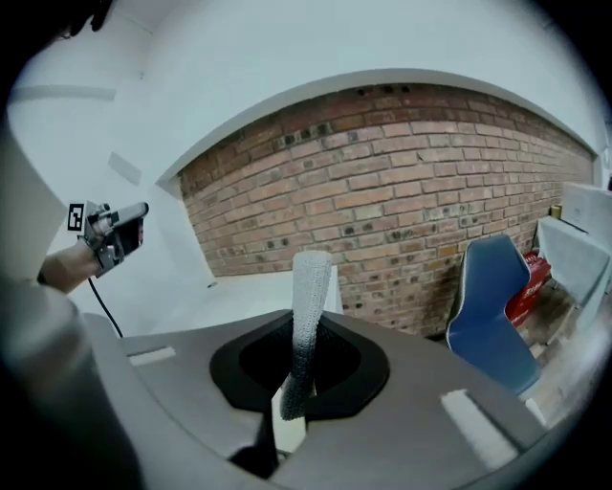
The estimated depth of the spot at pixel (355, 285) from the camera is 659 mm.
The spot at pixel (318, 149) appears at a camera distance of 495 mm.
The range from the camera to the spot at pixel (291, 240) is 650 mm.
